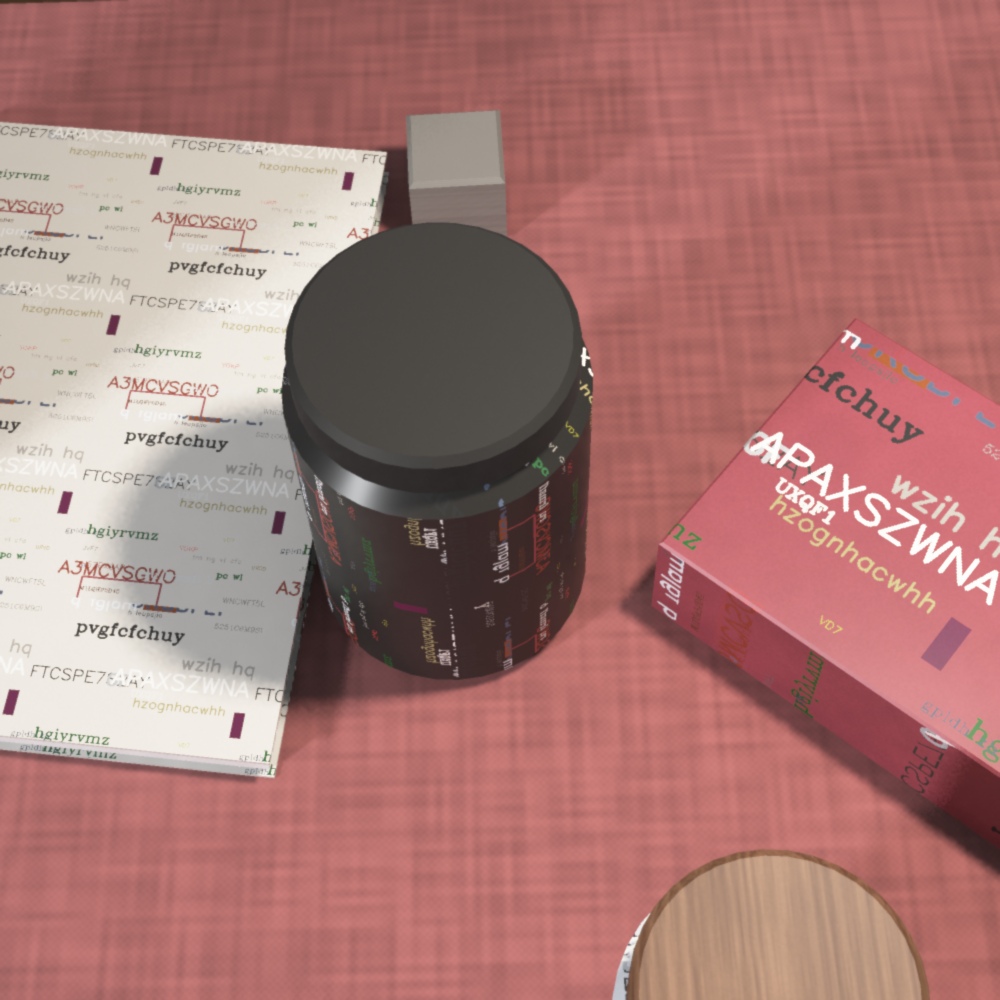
In this picture, how far from the camera is the jar near (442, 445) (cm)? Round it.
Answer:
Roughly 40 centimeters.
The jar near (442, 445) to the cube near (457, 169), how far (cm)? Round it.
Answer:
Roughly 17 centimeters.
Tell me how far into the scene the surface at (566, 471) sits, measured from the camera. (in cm) Round it.
Answer:
Roughly 43 centimeters.
In this picture, how far from the camera is the cube near (457, 169) (cm)? Round it.
Answer:
Roughly 55 centimeters.
